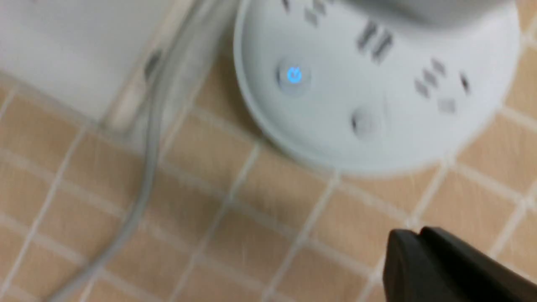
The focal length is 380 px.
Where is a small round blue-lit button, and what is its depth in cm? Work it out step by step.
Pixel: (293, 70)
Endpoints: (292, 95), (295, 60)
Size in the image = sqrt((295 - 292)**2 + (95 - 60)**2) = 35 px
True size ~ 1.7 cm
Distance from the camera = focal length * true size / size in the image = 380 * 1.7 / 35 = 18.5 cm
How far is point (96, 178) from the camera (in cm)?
22.7
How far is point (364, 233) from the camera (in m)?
0.221
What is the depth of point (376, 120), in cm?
18.4
